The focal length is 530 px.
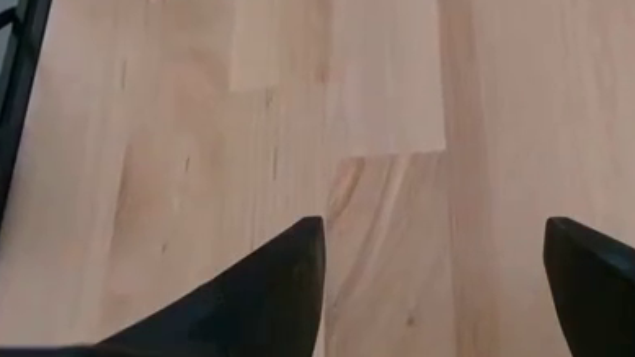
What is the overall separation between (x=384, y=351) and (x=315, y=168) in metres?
0.07

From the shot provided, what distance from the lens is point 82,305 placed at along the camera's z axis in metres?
0.23

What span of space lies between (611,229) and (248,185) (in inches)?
5.32

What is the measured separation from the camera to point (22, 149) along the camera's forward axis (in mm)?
259

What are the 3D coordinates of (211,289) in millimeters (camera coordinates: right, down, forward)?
(-14, 15, 77)

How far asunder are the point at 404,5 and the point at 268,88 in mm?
67

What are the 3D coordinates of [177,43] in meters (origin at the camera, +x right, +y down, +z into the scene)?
(-0.063, -0.062, 0.248)

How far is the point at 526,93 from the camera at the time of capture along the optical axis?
7.40 inches

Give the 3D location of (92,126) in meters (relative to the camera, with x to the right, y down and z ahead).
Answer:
(-0.099, -0.024, 0.250)

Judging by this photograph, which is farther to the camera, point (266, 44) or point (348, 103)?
point (266, 44)

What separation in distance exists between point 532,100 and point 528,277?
0.07 meters

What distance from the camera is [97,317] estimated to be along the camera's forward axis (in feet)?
0.73

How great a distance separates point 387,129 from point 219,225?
7.6cm

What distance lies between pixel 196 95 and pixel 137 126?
29mm

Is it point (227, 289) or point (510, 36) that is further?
point (510, 36)

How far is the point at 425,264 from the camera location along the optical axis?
184mm

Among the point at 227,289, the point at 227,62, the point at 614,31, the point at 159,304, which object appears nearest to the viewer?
the point at 227,289

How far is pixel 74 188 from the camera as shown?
0.799ft

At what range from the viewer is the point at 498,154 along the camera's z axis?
0.19 meters

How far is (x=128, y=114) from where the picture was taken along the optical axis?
245mm

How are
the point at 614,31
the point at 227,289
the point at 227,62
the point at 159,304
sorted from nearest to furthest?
the point at 227,289 < the point at 614,31 < the point at 159,304 < the point at 227,62

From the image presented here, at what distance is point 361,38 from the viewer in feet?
0.71
